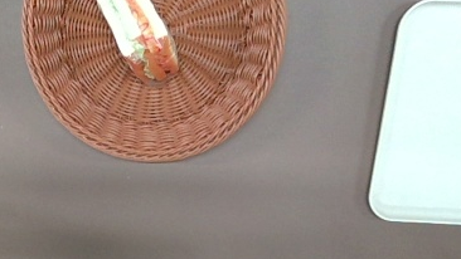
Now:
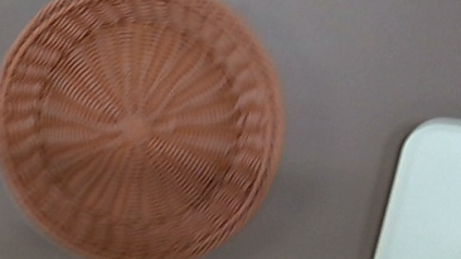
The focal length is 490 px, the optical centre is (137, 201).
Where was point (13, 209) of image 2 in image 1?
[45, 122]
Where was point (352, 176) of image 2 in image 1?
[353, 60]
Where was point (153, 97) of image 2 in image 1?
[165, 2]
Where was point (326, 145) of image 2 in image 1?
[328, 32]
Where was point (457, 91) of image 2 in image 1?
out of view
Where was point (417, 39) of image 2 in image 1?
out of view
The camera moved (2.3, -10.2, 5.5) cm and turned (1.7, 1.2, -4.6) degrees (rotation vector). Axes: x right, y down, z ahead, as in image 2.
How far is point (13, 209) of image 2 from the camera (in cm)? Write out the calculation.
Same point in image 1: (45, 122)
Lens distortion: small
Without the rotation = (45, 122) rotated by (-1.7, -1.2, 4.6) degrees = (41, 129)
Parallax in y = 129 - 209 = -80 px
Pixels from centre = 129 - 201 = -72 px
Depth = (focal length × move down - pixels from centre × move ahead) / parallax = (490 × (-10.2) - (-72) × 5.5) / (-80) = (-4998 - (-396)) / (-80) = -4602 / (-80) = 57.5 cm
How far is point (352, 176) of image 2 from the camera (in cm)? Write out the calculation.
Same point in image 1: (353, 60)
Lens distortion: small
Without the rotation = (353, 60) rotated by (-1.7, -1.2, 4.6) degrees = (349, 94)
Parallax in y = 94 - 176 = -82 px
Pixels from centre = 94 - 201 = -107 px
Depth = (focal length × move down - pixels from centre × move ahead) / parallax = (490 × (-10.2) - (-107) × 5.5) / (-82) = (-4998 - (-588.5)) / (-82) = -4409.5 / (-82) = 53.8 cm
